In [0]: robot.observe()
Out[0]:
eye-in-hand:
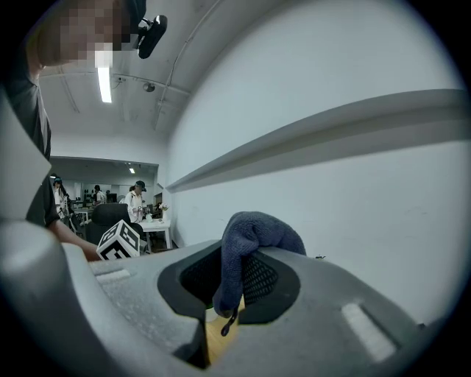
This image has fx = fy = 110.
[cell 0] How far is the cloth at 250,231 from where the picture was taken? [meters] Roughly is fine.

0.08 m

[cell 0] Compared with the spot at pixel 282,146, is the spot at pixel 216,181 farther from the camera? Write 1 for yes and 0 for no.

1

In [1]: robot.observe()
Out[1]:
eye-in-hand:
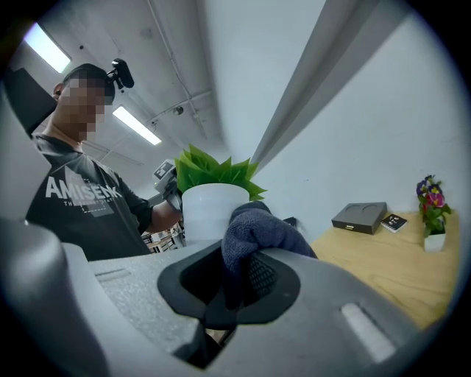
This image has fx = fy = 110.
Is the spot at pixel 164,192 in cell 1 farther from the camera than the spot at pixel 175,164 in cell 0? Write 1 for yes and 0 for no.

0

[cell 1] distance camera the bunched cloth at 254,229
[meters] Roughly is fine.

0.08 m

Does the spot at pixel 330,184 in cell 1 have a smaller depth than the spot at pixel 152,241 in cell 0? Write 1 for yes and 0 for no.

1

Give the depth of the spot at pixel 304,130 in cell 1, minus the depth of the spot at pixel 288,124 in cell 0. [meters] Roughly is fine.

0.21 m

